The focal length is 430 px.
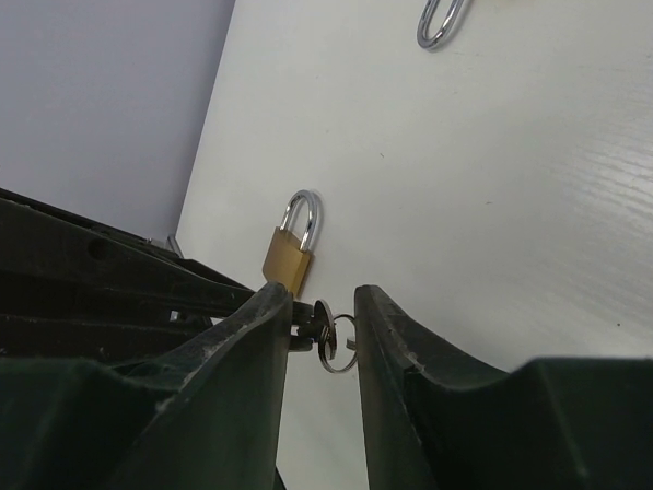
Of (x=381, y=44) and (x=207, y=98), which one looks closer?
(x=381, y=44)

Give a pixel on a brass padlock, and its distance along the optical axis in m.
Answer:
(289,252), 0.408 m

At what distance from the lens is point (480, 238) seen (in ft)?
0.803

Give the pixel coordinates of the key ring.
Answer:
(337, 354)

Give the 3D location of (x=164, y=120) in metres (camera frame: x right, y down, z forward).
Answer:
(-0.285, -0.219, 0.750)

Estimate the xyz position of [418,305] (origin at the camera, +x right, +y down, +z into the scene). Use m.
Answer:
(0.059, 0.039, 0.278)

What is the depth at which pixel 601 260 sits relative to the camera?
190 mm

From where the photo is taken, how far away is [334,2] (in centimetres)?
41.9

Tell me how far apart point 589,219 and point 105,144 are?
29.17 inches

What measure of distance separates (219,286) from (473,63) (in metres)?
0.212

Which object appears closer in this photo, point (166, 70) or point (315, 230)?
point (315, 230)

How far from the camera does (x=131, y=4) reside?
0.655 metres

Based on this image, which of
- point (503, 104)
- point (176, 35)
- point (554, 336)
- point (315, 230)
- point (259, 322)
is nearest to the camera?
point (259, 322)

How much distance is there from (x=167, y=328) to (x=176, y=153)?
0.698m

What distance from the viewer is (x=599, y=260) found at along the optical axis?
0.190 meters

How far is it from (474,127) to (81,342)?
231 mm

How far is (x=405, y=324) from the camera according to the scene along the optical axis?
4.01 inches

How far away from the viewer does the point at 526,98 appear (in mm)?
231

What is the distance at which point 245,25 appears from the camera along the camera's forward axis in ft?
2.075
